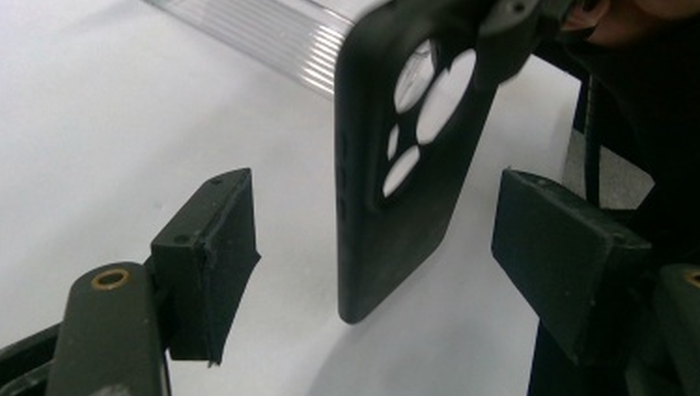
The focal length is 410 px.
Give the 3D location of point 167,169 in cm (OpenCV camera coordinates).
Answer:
(-12.0, -1.9, 26.0)

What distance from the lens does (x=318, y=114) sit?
0.326 metres

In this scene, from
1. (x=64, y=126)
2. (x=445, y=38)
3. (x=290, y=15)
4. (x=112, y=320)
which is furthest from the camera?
(x=290, y=15)

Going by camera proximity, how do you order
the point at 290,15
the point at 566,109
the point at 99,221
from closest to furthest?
the point at 99,221 → the point at 290,15 → the point at 566,109

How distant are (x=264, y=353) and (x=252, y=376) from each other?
1.2cm

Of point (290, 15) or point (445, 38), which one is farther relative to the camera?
point (290, 15)

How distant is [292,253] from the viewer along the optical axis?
25.3 centimetres

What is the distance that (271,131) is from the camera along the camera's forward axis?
0.303 m

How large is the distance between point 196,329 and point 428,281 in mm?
214

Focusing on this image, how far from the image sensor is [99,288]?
6.5cm

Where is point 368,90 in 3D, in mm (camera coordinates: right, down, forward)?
(4, -24, 89)

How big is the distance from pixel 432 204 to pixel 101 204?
19.2cm

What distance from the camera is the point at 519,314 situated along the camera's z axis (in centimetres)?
27.6

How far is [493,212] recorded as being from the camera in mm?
323

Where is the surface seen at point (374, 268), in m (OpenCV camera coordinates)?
(0.009, 0.028, 0.162)

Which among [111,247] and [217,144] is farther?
[217,144]

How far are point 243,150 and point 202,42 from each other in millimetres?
120

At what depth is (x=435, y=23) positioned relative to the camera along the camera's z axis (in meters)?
0.095

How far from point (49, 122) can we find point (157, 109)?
67mm

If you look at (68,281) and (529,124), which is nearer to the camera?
(68,281)

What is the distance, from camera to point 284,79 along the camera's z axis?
13.30 inches

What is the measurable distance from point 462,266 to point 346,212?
7.20 inches

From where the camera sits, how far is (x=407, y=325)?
0.815 feet
